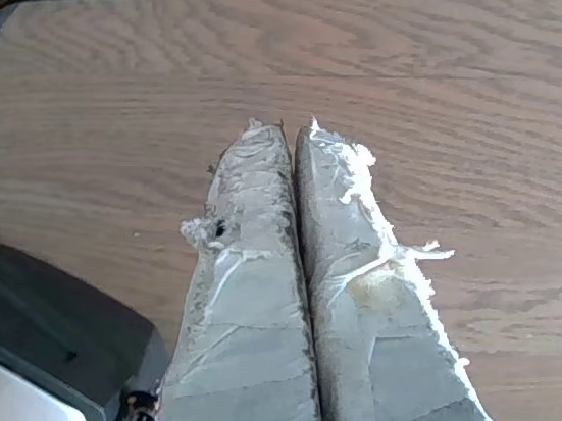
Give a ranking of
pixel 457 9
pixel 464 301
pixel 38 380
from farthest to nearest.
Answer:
pixel 464 301 → pixel 457 9 → pixel 38 380

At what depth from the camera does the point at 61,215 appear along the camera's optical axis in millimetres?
580

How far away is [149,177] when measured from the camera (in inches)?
22.35

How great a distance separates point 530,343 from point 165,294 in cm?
34.4

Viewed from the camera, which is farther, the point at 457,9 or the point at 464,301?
the point at 464,301

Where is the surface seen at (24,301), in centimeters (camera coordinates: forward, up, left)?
(39.1, -5.5, 15.6)

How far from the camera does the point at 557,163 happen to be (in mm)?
566

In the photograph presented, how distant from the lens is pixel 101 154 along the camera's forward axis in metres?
0.56

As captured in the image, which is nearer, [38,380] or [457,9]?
[38,380]

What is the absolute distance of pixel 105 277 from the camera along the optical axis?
0.60 metres

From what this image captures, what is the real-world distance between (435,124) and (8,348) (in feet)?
1.22

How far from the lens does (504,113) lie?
550 millimetres

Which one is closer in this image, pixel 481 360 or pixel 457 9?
pixel 457 9

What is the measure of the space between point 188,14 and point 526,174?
1.025ft

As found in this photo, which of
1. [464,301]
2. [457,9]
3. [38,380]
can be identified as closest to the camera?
[38,380]

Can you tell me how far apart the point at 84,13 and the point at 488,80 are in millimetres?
331

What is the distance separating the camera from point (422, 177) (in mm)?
570

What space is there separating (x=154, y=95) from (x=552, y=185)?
13.55 inches

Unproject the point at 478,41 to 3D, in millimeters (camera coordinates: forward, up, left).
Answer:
(529, 134, -155)

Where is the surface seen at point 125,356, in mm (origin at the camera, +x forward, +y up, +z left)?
(447, -100, 107)

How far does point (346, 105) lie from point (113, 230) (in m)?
0.23

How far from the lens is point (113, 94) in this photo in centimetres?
54.0

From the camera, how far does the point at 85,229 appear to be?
0.58 metres
